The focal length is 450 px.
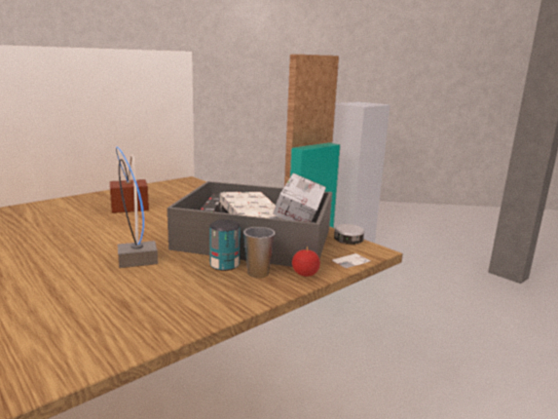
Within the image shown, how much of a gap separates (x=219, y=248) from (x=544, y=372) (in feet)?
5.467

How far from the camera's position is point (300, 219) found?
3.914 feet

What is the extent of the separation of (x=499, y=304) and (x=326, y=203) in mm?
1740

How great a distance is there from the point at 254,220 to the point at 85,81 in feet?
3.036

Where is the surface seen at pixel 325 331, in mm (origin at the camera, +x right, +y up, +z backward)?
(222, -588, -2180)

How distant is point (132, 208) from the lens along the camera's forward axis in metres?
1.476

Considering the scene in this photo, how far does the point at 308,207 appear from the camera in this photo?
3.851 feet

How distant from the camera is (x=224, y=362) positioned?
75.11 inches

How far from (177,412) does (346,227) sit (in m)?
0.943

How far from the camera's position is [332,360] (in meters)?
1.975

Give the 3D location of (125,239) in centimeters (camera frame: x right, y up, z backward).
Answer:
(-44.1, -8.6, -125.2)

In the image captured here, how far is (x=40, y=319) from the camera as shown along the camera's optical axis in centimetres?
84.6

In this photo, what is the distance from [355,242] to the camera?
1.282m

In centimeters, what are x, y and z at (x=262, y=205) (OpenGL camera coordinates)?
(-4.8, 1.2, -127.7)

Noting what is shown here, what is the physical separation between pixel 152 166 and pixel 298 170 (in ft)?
2.780

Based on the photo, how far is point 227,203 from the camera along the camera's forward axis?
1.259 m

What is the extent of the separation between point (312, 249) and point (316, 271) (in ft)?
0.205

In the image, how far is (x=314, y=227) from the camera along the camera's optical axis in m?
1.087
